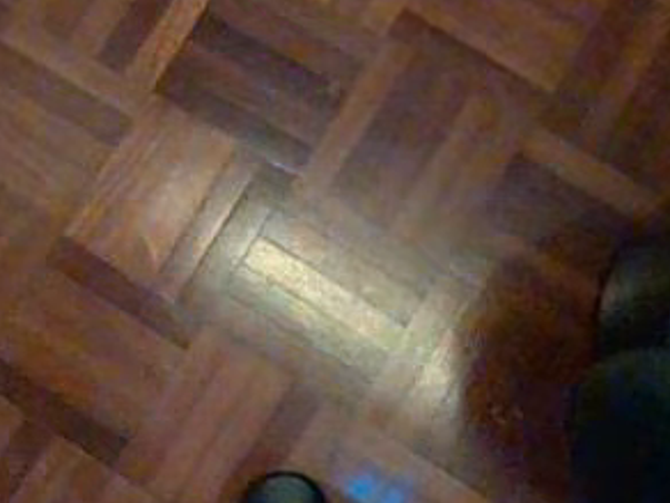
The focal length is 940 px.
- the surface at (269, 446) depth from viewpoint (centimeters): 64
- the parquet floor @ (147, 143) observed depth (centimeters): 67
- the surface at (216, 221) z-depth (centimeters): 66
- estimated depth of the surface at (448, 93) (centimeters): 70
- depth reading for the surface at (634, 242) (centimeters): 66
